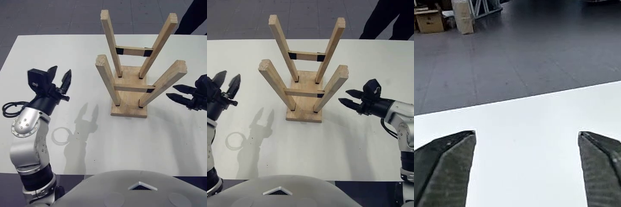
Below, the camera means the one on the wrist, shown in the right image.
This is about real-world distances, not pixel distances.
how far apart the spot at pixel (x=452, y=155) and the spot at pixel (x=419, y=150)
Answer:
0.9cm
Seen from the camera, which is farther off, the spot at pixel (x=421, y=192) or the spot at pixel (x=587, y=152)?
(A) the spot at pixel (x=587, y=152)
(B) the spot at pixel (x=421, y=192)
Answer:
A
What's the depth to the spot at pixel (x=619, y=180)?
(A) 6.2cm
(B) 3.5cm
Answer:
A
